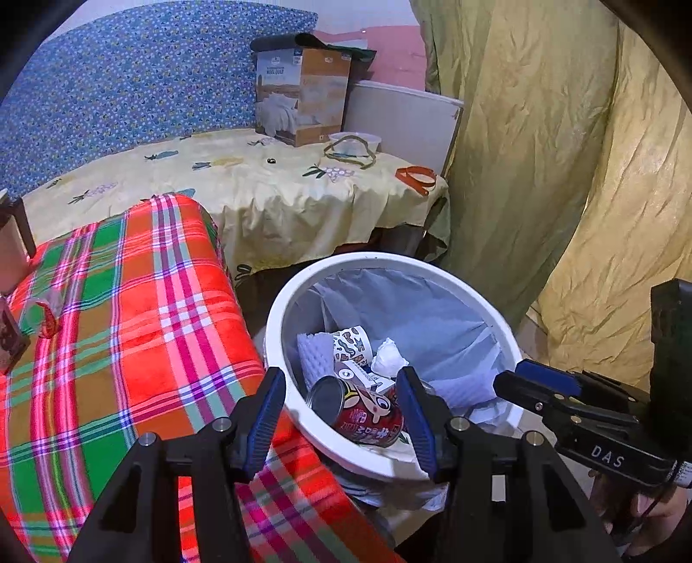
> please estimate depth for the red can at pixel (368, 416)
In centimeters, please. Just the number.
20.9
> closer one? the yellow cloth at pixel (277, 191) / the white bin at pixel (277, 321)
white bin
> Say the depth of the cardboard box at pixel (303, 96). In centimeters, please. Just the number.
88.6
> The spot at pixel (118, 351) or the spot at pixel (245, 208): which one is nearer the camera?
spot at pixel (118, 351)
> Quick one: depth of the spot at pixel (248, 364) in centimeters? Just the number.
17.6
> Is the plaid blanket at pixel (129, 337) set back farther from the camera than the spot at pixel (554, 187)? Reply YES or NO.
NO.
> So how far away from us is the spot at pixel (324, 396) in this picture in centimeters? Just the number.
21.4
